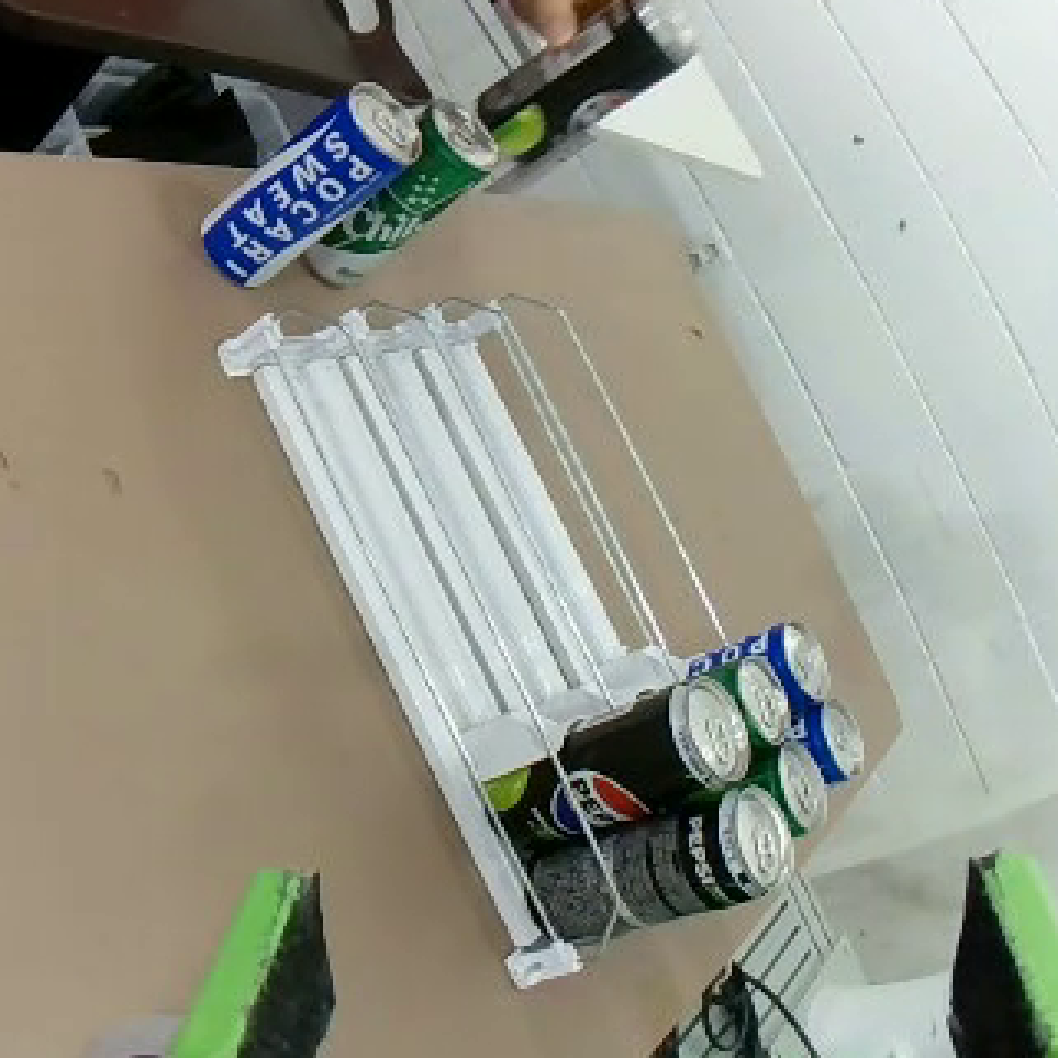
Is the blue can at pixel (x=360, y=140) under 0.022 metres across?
no
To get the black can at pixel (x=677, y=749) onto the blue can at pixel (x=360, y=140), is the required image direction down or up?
up
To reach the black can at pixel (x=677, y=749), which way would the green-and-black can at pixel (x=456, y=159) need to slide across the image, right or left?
right
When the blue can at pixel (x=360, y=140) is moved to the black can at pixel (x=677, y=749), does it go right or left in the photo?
right
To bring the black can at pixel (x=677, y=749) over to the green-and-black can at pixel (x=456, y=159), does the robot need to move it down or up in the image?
up
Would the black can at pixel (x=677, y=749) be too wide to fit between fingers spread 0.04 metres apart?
yes
